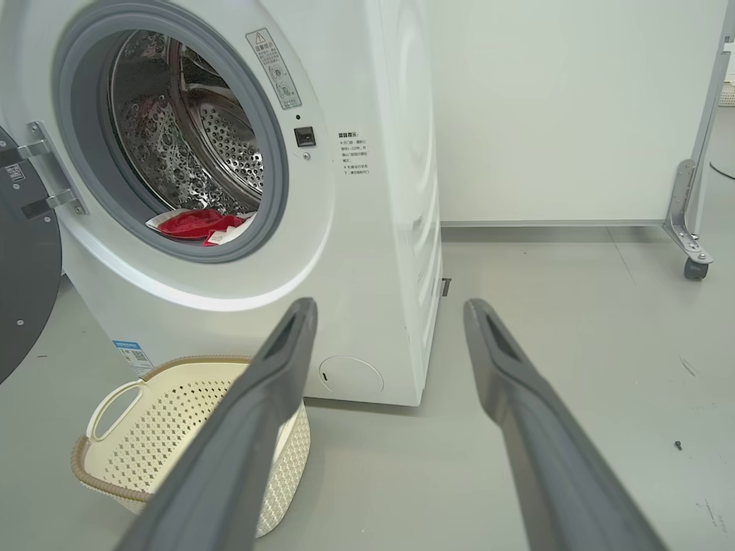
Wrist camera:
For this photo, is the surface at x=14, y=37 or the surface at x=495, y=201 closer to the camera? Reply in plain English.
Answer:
Of the surface at x=14, y=37 and the surface at x=495, y=201, the one in front from the camera's view is the surface at x=14, y=37.
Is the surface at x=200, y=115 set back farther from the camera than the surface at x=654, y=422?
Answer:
Yes.
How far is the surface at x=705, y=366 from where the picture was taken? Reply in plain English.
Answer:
In this image, the depth of the surface at x=705, y=366 is roughly 63.8 centimeters.
